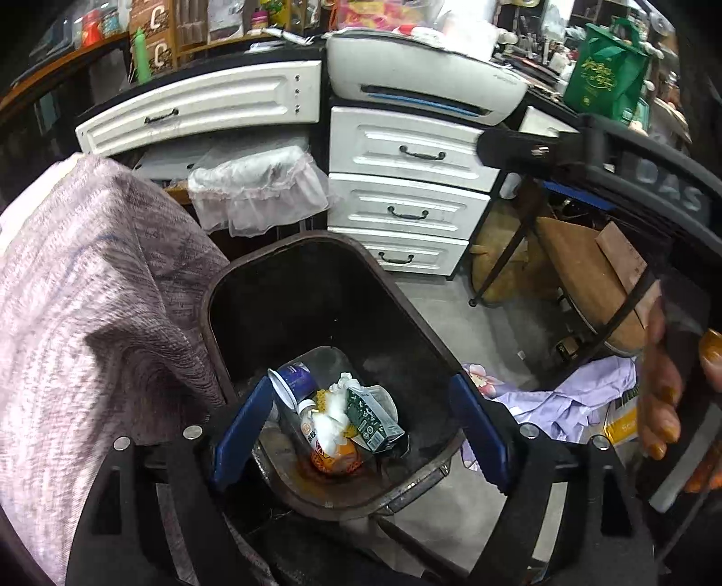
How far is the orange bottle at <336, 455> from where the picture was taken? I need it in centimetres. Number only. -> 40.5
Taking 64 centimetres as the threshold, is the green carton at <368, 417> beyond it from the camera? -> no
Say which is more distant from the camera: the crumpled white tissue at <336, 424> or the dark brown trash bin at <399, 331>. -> crumpled white tissue
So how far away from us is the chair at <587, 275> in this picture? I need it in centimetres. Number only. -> 51.2
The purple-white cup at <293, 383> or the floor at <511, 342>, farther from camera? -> floor
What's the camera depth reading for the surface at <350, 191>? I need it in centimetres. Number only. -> 66.5
